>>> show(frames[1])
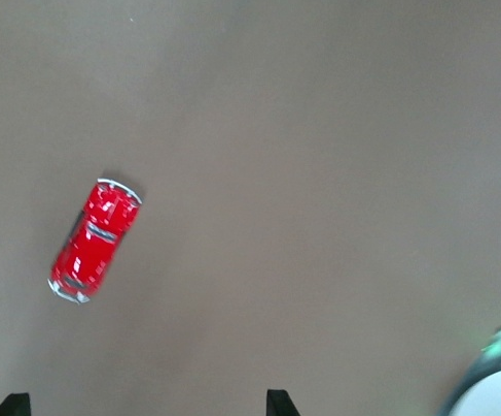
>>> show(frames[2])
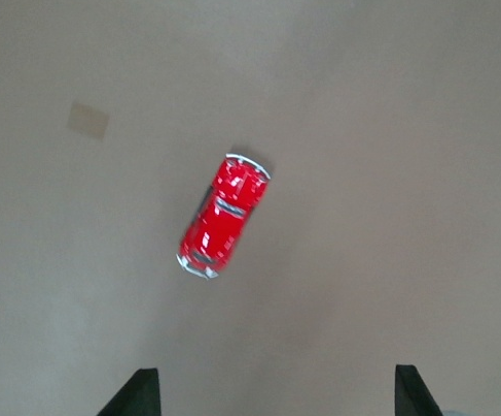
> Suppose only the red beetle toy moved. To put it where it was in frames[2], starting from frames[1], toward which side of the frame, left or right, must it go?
right
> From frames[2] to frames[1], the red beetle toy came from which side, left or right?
right
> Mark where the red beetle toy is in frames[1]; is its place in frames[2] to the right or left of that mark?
right
